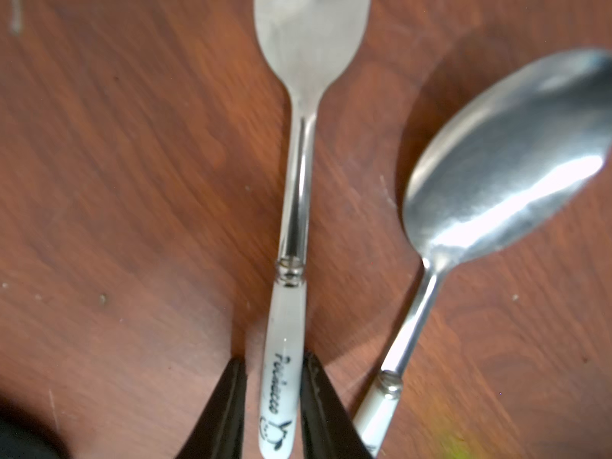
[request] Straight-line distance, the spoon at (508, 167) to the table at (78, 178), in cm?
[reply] about 10.6 cm
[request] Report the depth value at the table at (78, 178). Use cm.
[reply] about 5.9 cm
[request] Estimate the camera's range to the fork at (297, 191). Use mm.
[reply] about 65 mm
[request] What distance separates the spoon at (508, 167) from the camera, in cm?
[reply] about 6.7 cm
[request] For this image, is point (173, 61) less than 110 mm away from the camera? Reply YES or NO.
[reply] YES
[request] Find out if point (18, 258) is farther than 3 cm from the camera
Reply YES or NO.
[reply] YES
